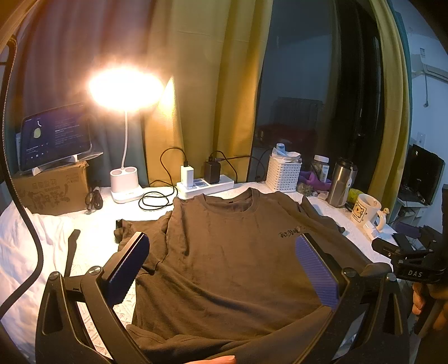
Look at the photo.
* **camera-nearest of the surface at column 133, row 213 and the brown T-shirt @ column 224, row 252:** the brown T-shirt @ column 224, row 252
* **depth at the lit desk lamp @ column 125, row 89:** 32.8 centimetres
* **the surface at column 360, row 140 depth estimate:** 81.7 centimetres
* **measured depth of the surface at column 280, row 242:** 36.2 centimetres
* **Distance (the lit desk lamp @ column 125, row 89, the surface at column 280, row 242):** 52.6 centimetres
